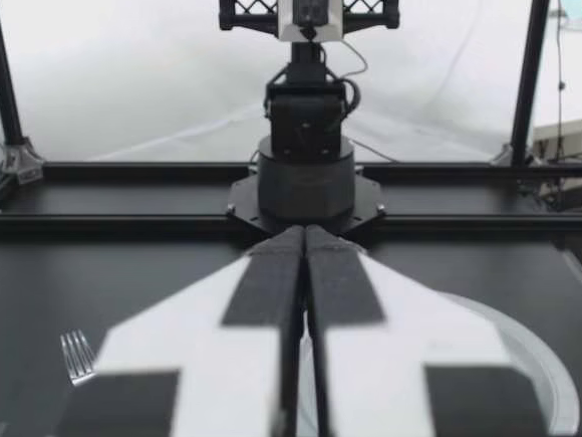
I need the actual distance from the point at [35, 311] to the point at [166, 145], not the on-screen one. Approximately 42.7 cm.
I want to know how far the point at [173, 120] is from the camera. Approximately 102.5 cm.
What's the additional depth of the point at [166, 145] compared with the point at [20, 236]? Approximately 22.5 cm.
